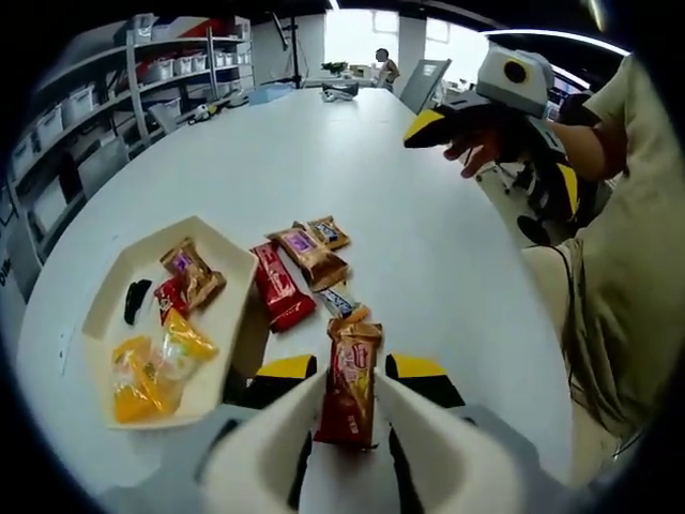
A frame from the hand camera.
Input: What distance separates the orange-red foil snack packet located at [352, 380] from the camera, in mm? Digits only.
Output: 117
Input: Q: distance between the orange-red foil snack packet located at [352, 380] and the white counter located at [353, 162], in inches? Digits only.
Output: 12.2
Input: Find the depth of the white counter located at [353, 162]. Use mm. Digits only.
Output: 335
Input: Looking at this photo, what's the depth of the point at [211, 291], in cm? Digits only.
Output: 15.7
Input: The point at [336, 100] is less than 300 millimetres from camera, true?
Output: No.
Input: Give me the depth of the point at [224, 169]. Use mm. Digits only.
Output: 337
